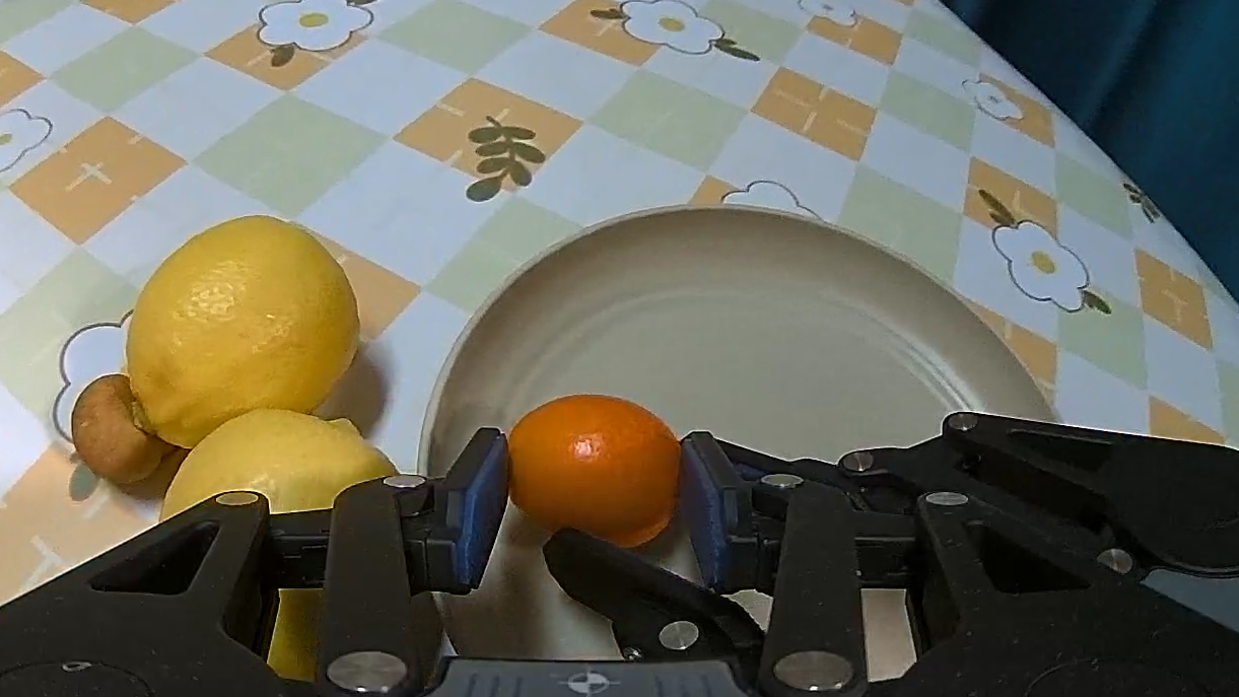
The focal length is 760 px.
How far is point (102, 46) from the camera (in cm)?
29.4
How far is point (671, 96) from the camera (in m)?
0.33
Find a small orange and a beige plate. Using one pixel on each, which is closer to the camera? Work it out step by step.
Small orange: at (594, 460), depth: about 15.6 cm
Beige plate: at (785, 336), depth: about 24.0 cm
Depths: 15.6 < 24.0
Closer to the camera: small orange
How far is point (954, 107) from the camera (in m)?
0.39
